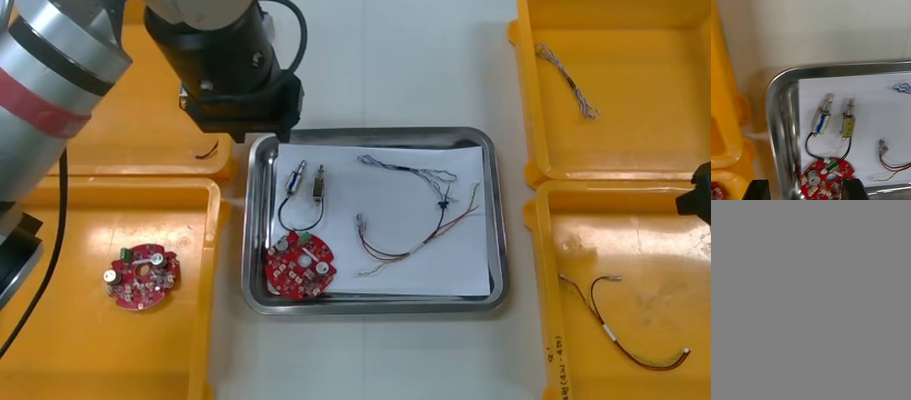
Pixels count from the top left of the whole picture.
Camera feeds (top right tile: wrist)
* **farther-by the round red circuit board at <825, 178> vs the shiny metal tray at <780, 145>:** 53 mm
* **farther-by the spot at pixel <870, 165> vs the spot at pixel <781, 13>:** 101 mm
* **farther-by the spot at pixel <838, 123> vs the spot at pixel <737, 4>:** 66 mm
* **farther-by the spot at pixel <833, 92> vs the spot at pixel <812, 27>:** 30 mm
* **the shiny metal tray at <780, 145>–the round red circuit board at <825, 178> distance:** 106 mm
